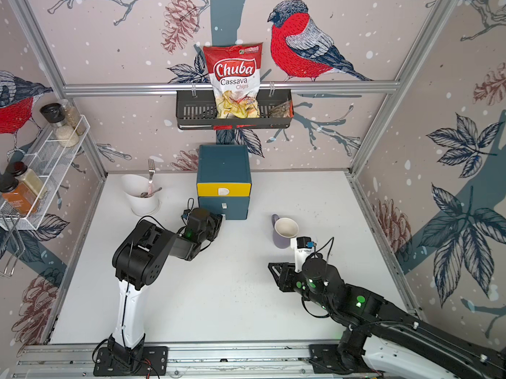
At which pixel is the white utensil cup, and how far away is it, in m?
(148, 204), 1.026 m
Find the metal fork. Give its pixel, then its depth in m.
(152, 165), 1.046 m
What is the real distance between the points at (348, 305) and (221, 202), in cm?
53.0
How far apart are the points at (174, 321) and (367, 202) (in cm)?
94.5
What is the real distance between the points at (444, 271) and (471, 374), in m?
0.456
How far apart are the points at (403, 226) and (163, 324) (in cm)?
90.9
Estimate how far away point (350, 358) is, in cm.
64.1
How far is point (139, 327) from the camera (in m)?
0.651
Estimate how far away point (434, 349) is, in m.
0.467
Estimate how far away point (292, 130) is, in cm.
113.7
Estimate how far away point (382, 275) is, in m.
0.916
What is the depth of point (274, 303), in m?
0.852
